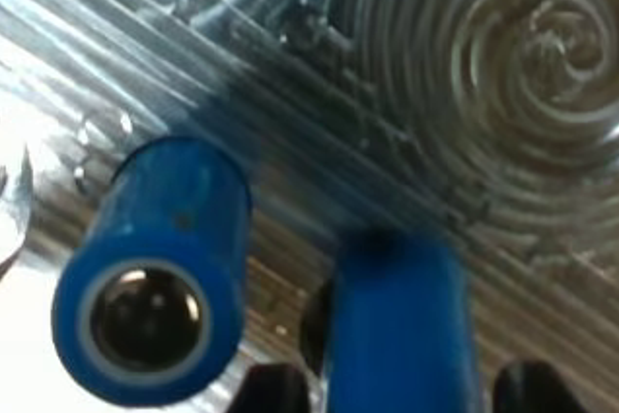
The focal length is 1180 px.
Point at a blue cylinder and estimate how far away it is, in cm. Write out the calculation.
Location: (148, 316)
Opposite edges: (68, 266), (244, 278)
Apparent size = √((244 - 68)² + (278 - 266)²) = 176 px
True size ≈ 1.7 cm
Depth = focal length × true size / apparent size = 1180 × 1.7 / 176 = 11.4 cm
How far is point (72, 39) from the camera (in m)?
0.15
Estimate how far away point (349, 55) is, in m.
0.16
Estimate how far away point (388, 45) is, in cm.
15.7
